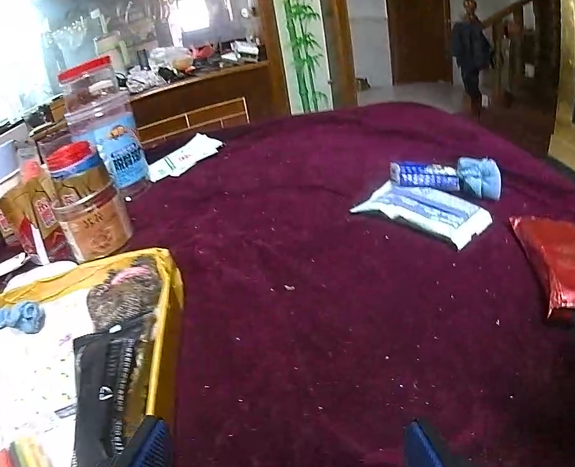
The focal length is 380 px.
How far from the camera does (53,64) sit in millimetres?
1169

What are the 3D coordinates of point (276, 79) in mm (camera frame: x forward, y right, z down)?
(1254, -37, -541)

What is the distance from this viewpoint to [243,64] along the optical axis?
47.61 inches

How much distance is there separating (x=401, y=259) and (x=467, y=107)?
3329mm

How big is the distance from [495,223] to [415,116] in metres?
0.405

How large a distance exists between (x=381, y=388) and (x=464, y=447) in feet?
0.216

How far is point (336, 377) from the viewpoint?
0.234 metres

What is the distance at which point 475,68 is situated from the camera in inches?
109.75

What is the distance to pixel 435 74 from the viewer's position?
4.406 metres

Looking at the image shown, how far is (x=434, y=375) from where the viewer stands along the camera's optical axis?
222 millimetres

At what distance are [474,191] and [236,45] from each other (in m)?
1.081

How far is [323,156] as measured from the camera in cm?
57.8

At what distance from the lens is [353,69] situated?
51.17 inches

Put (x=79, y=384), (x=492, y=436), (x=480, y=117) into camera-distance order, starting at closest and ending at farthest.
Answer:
(x=492, y=436) → (x=79, y=384) → (x=480, y=117)

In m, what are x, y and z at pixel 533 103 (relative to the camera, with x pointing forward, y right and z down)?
(2.658, 2.052, -1.238)

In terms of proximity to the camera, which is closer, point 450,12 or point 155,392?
point 155,392

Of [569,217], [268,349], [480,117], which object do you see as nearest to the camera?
[268,349]

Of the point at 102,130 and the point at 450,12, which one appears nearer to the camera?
the point at 102,130

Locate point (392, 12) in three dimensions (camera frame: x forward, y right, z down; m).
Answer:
(4.020, 1.244, -2.800)

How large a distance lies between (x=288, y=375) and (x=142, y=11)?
139.5 cm

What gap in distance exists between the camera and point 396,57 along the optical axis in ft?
14.129

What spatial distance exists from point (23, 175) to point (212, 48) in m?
1.022

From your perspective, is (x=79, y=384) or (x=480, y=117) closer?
(x=79, y=384)
